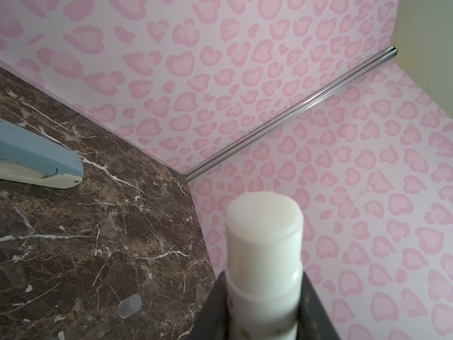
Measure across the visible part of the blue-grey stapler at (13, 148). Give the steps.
Actual size ≈ 7.6 cm
Endpoints: (8, 180), (17, 125)
Size in pixels = √((17 − 8)² + (180 − 125)²) = 56 px
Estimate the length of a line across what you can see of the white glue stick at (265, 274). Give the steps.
Actual size ≈ 2.3 cm
Endpoints: (225, 274), (302, 275)
Size in pixels = √((302 − 225)² + (275 − 274)²) = 77 px
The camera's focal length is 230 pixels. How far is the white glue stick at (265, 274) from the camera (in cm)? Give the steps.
Distance from the camera = focal length × actual size / size in pixels = 230 × 2.3 / 77 = 6.9 cm
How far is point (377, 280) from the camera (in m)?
0.670
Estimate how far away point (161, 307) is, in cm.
45.9
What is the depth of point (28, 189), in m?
0.336
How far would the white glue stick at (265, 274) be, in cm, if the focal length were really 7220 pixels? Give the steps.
Distance from the camera = focal length × actual size / size in pixels = 7220 × 2.3 / 77 = 215.7 cm
